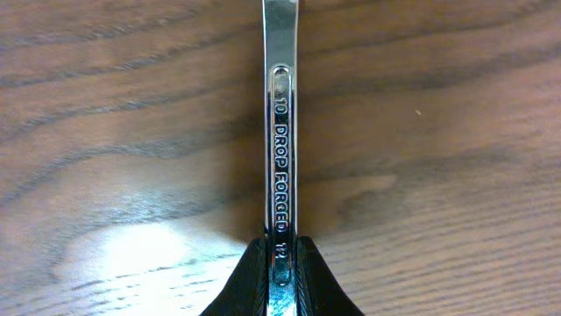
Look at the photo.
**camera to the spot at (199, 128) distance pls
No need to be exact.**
I'd say 4 inches.

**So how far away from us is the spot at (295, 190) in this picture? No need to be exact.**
Roughly 4 inches.

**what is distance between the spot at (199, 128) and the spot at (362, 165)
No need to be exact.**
About 2 inches, straight-line.

